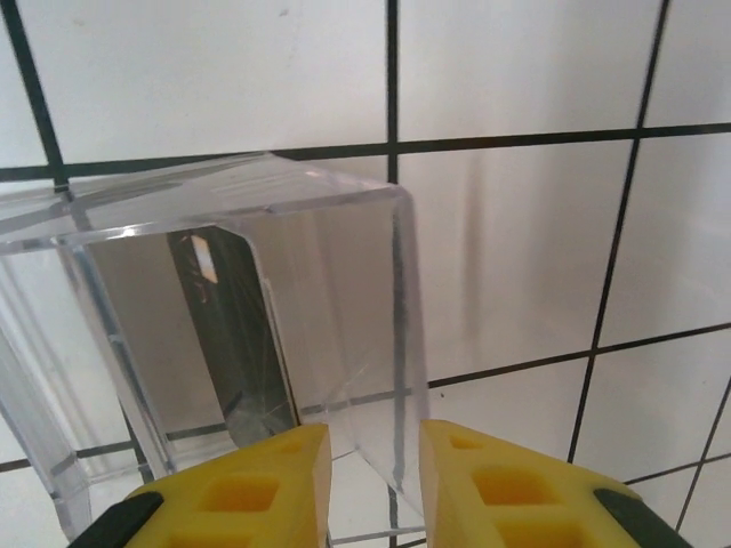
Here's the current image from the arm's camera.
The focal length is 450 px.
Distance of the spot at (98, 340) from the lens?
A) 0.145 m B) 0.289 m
A
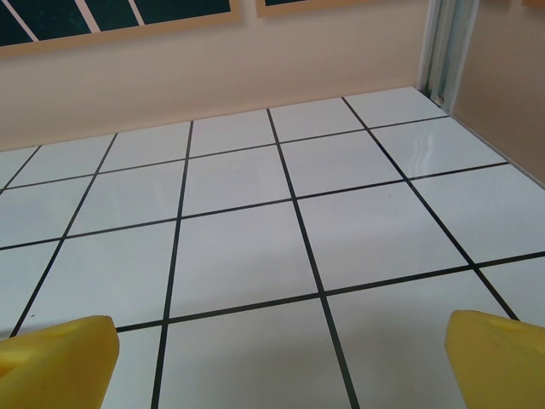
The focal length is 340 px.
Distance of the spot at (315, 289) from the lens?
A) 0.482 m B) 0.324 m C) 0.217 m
C
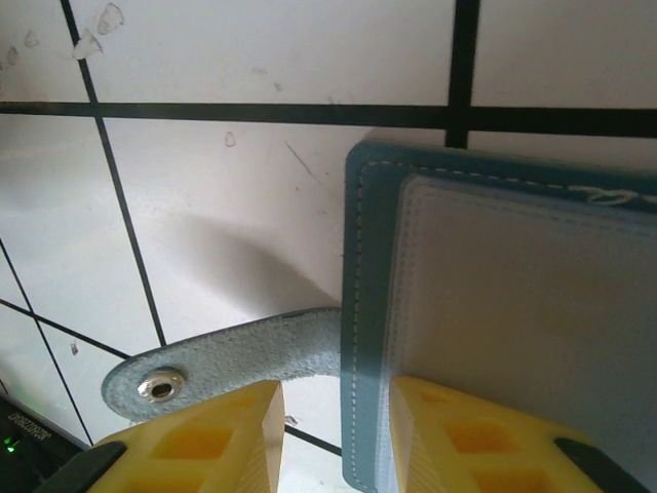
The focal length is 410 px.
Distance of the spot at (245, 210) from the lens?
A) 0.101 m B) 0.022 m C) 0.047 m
A
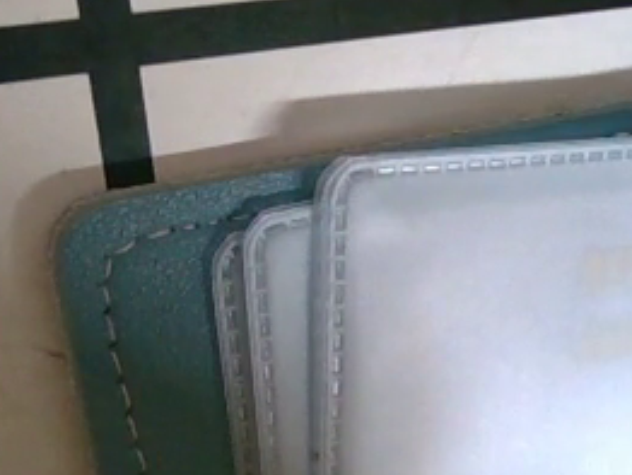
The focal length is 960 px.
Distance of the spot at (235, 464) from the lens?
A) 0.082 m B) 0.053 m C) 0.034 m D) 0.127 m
A
